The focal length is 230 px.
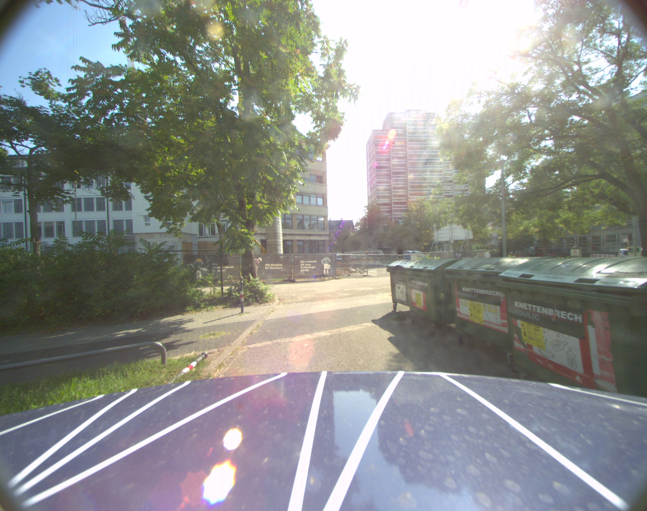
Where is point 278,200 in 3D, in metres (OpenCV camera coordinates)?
(-1.15, -1.43, 5.65)

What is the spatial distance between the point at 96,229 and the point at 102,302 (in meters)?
45.9

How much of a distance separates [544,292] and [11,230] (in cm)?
6527

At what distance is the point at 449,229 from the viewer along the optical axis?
96.5 feet

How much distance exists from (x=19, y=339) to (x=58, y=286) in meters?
1.27

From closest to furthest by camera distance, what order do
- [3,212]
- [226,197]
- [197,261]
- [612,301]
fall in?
[612,301], [226,197], [197,261], [3,212]

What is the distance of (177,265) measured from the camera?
7545 millimetres

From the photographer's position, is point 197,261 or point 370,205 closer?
point 197,261

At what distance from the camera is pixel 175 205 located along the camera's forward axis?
274 inches

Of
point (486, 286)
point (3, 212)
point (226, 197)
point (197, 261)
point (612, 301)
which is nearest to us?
point (612, 301)

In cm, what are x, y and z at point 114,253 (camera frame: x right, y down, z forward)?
(-633, -15, 686)

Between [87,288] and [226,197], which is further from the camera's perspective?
[87,288]

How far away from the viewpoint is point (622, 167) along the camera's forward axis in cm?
887

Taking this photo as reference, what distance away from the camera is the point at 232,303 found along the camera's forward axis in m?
7.76

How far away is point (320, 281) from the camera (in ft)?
56.0

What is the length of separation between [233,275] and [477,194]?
15056 mm

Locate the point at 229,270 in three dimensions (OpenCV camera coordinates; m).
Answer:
(-6.38, 0.83, 15.13)

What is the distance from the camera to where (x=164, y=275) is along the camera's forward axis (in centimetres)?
714

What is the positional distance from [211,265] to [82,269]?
29.9ft

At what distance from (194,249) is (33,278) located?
37.0 m

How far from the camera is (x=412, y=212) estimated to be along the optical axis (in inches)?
1564

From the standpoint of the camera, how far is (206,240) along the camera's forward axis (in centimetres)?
3855

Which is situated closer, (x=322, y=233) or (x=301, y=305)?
(x=301, y=305)
